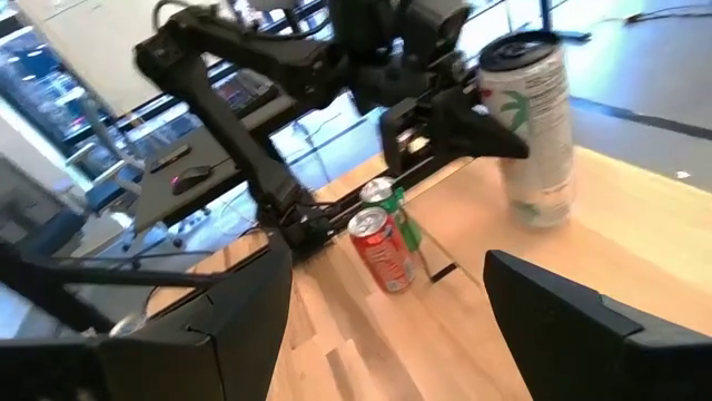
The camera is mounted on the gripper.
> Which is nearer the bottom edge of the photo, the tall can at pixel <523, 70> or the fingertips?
The fingertips
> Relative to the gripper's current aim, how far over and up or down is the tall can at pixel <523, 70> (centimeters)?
Right 9.6 cm, up 5.2 cm
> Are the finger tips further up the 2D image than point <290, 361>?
Yes
